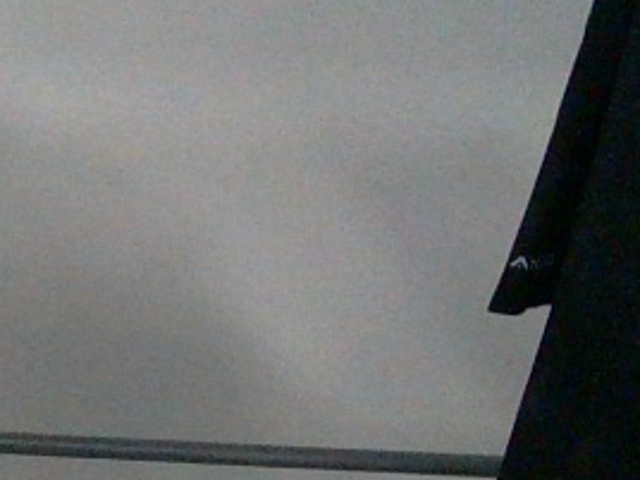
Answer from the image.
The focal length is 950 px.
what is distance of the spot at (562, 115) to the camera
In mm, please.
Approximately 670mm
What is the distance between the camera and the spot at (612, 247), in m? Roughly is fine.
Approximately 0.66m
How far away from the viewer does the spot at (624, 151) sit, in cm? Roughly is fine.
Approximately 64cm
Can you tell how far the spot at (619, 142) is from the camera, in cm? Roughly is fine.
Approximately 64cm
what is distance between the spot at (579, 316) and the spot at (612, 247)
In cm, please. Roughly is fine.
Approximately 5cm
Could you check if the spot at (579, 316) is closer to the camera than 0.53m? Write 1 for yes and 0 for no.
0
